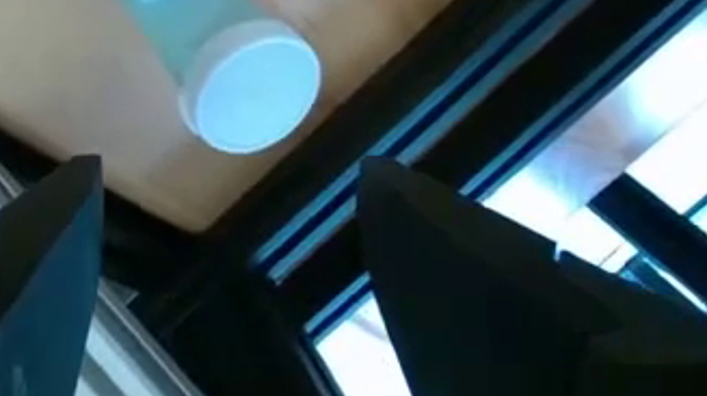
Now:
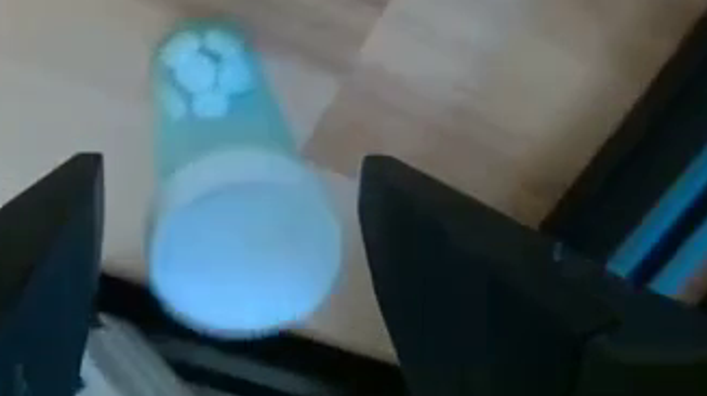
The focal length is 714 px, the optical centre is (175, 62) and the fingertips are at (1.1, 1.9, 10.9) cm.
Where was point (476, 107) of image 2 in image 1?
[311, 34]
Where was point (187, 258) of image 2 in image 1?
[222, 102]
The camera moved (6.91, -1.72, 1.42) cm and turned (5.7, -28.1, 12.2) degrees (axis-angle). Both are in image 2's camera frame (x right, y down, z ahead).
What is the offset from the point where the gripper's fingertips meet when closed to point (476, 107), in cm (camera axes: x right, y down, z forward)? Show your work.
Same point in image 1: (311, 34)
Lens distortion: small
Corrected for the turn = (311, 34) rotated by (-5.7, 28.1, -12.2) degrees = (743, 28)
Disparity in x = 743 - 476 = 267 px
Pixels from centre = 743 - 175 = 568 px
Depth = (focal length · move right - pixels from centre · move ahead) / disparity = (714 · 6.91 - 568 · 1.42) / 267 = (4933.74 - 806.56) / 267 = 4127.18 / 267 = 15.5 cm
Right of the camera = (x - centre x) · depth / focal length = (476 - 175) · 15.5 / 714 = 6.5 cm
Down from the camera = (y - centre y) · depth / focal length = (107 - 62) · 15.5 / 714 = 1.0 cm
From the fingertips = (right, down, depth) - fingertips = (6.5, 1.0, 15.5) - (1.1, 1.9, 10.9) = (5.4, -0.9, 4.6) cm
Would closing now pinch that exact spot? no
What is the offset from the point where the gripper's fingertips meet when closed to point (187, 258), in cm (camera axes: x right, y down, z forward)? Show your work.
Same point in image 1: (222, 102)
Lens distortion: small
Corrected for the turn = (222, 102) rotated by (-5.7, 28.1, -12.2) degrees = (637, 133)
Disparity in x = 637 - 187 = 450 px
Pixels from centre = 637 - 175 = 462 px
Depth = (focal length · move right - pixels from centre · move ahead) / disparity = (714 · 6.91 - 462 · 1.42) / 450 = (4933.74 - 656.04) / 450 = 4277.7 / 450 = 9.5 cm
Right of the camera = (x - centre x) · depth / focal length = (187 - 175) · 9.5 / 714 = 0.2 cm
Down from the camera = (y - centre y) · depth / focal length = (258 - 62) · 9.5 / 714 = 2.6 cm
From the fingertips = (right, down, depth) - fingertips = (0.2, 2.6, 9.5) - (1.1, 1.9, 10.9) = (-0.9, 0.7, -1.4) cm
Would closing now pinch that exact spot? yes
